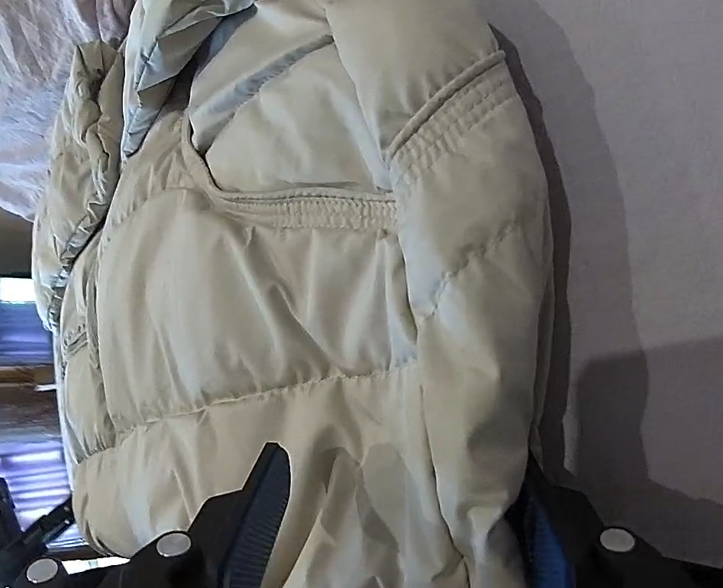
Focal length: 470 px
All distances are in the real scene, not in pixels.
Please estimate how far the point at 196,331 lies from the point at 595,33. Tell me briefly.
15.8 centimeters or so.
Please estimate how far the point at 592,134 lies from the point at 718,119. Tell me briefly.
3.6 centimeters or so.
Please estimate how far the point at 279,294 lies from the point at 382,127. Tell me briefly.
6.0 centimeters or so.
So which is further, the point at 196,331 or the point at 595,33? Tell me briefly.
The point at 196,331, by depth.
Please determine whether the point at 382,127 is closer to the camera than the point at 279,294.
yes
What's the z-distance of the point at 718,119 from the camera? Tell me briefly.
About 8.5 centimeters.
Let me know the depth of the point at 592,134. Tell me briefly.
Depth: 11.2 centimeters.
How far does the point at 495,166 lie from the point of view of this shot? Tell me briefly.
Around 9.6 centimeters.
